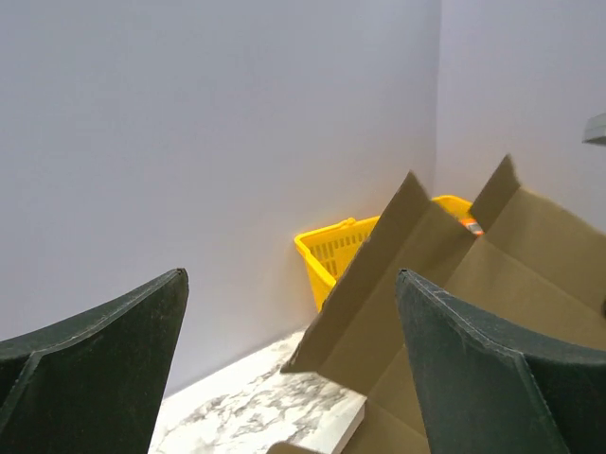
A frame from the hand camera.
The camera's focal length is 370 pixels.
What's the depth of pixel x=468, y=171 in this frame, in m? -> Estimated at 0.951 m.
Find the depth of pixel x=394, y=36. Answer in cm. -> It's 82.5 cm away.
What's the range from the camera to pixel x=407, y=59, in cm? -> I'd say 86.5 cm.
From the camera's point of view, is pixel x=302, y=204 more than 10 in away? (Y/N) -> Y
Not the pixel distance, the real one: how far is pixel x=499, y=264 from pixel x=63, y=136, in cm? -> That's roughly 60.3 cm.
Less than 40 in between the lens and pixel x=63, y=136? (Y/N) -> Y
